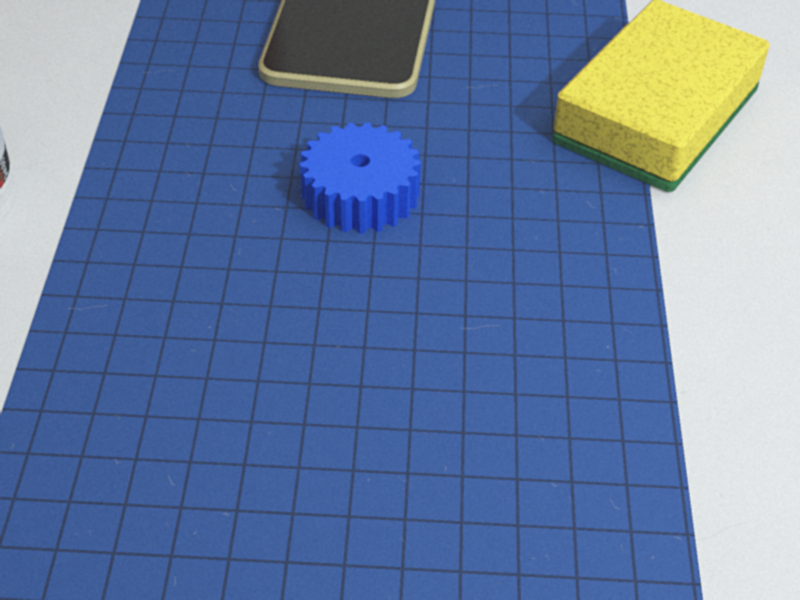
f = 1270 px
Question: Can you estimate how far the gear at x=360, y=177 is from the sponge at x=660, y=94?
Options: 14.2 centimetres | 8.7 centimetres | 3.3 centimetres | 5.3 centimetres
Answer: 14.2 centimetres

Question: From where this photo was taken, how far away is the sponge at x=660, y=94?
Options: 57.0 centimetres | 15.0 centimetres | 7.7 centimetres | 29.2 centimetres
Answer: 57.0 centimetres

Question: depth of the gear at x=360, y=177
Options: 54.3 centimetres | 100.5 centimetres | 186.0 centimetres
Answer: 54.3 centimetres

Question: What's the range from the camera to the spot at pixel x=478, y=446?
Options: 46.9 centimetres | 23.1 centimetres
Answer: 46.9 centimetres

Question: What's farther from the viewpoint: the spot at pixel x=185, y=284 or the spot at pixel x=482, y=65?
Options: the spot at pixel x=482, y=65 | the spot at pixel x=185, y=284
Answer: the spot at pixel x=482, y=65

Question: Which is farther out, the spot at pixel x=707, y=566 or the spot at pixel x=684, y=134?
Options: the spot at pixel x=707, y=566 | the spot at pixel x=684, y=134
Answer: the spot at pixel x=684, y=134

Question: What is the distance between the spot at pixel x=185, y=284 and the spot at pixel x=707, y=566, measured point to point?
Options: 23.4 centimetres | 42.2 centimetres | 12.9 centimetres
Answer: 23.4 centimetres

